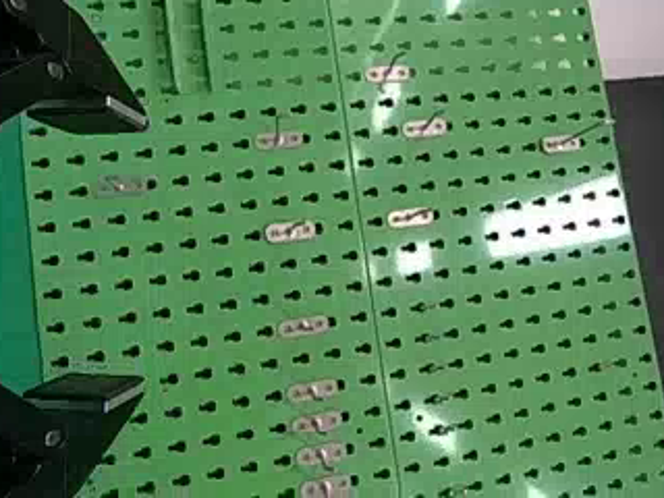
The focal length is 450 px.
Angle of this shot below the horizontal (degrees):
80°
